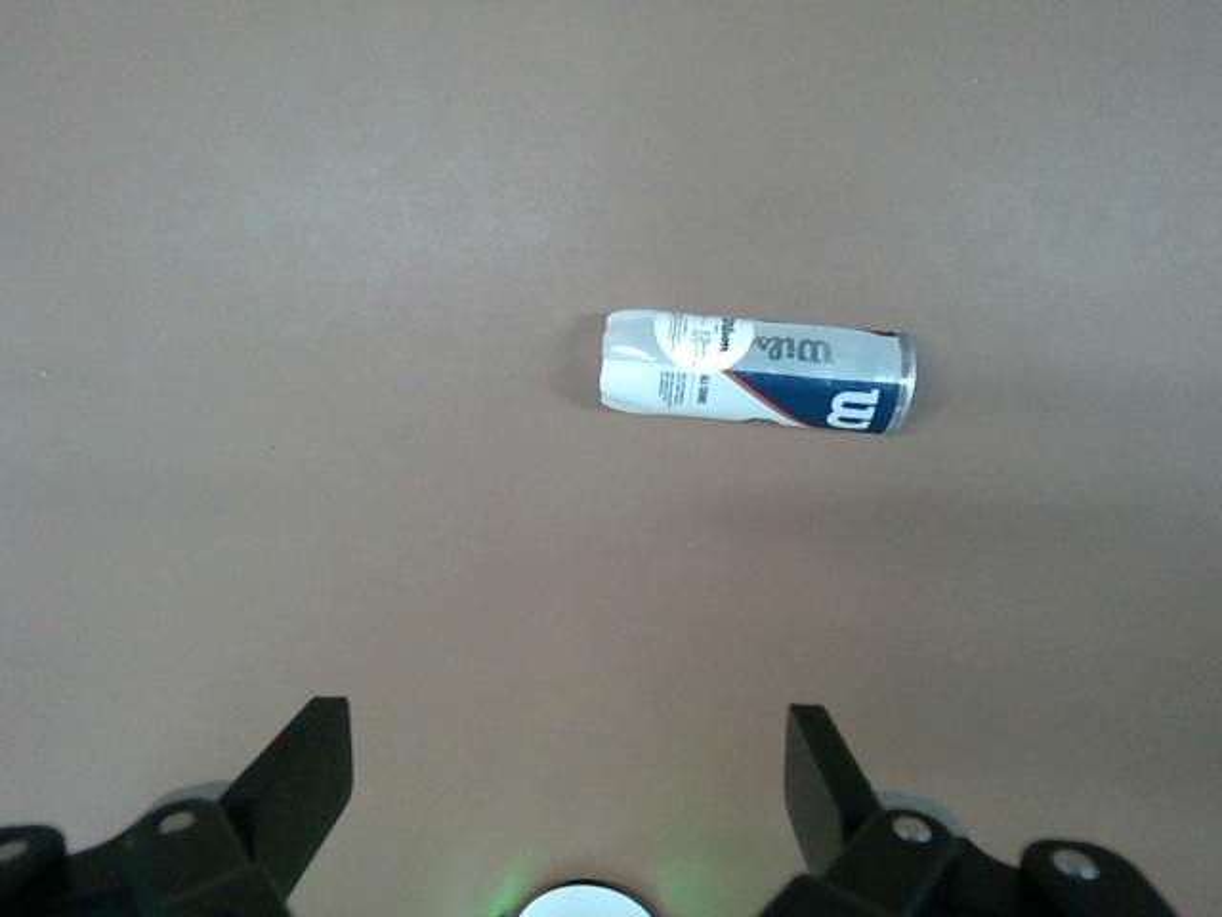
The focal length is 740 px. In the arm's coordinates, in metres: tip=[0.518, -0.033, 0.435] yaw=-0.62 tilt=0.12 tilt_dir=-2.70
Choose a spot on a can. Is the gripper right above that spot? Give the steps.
Can: pixel (676, 363)
Spot straight below the gripper: (635, 438)
Error right in the image ≈ 0.032 m
Error up in the image ≈ 0.062 m
Image right, in the arm's axes = (cos(yaw), sin(yaw)) = (cos(-0.62), sin(-0.62)) = (0.814, -0.581)
Image up, in the arm's axes = (-sin(yaw), cos(yaw)) = (0.581, 0.814)
Move = error right * image right + error up * image up = 0.032 * (0.814, -0.581) + 0.062 * (0.581, 0.814) = (0.062, 0.032) m
Goal = tip + move = (0.518, -0.033) + (0.062, 0.032) = (0.580, -0.001) m
Distance to move = sqrt(0.062^2 + 0.032^2) = 0.070 m
Lined up (within 0.02 m)? 0.070 >= 0.02, so no
